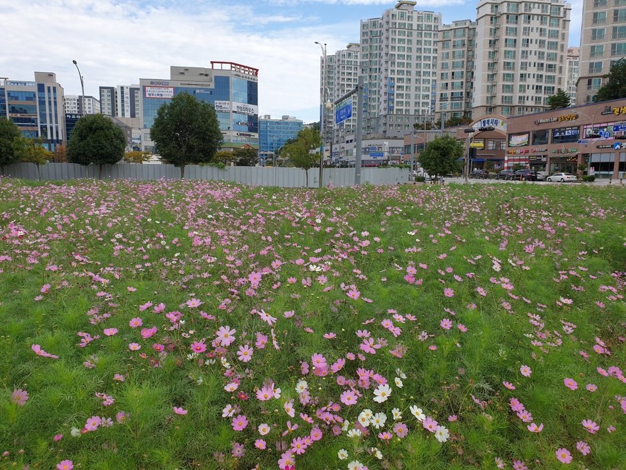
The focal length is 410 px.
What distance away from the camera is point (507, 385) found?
2.85 meters

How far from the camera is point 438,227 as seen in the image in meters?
7.72

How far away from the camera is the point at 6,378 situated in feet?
8.84

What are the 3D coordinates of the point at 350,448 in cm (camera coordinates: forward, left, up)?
(237, -22, -124)

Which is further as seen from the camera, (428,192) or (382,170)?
(382,170)

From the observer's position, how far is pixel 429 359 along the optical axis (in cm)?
312

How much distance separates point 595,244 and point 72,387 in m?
7.92

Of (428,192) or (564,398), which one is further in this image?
(428,192)

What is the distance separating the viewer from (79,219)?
25.6ft

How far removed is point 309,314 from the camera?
3.46 meters

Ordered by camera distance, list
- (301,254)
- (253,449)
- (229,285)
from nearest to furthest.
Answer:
(253,449) → (229,285) → (301,254)

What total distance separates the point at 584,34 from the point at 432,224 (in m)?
77.6

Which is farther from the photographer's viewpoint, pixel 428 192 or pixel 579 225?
pixel 428 192

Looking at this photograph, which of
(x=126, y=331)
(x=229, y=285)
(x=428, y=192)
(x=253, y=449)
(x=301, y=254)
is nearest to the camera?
(x=253, y=449)

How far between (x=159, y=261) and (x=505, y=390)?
14.0ft

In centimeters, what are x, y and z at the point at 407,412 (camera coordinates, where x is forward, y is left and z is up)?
(278, -64, -121)

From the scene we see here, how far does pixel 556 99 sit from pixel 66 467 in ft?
269

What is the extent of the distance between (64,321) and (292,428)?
92.2 inches

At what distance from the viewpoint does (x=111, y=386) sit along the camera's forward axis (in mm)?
2742

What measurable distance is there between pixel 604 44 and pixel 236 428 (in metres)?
83.5

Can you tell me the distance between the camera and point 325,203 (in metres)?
10.4

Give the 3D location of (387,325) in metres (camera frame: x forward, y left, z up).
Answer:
(3.24, -0.60, -0.72)

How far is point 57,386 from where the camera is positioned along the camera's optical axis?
8.42 feet
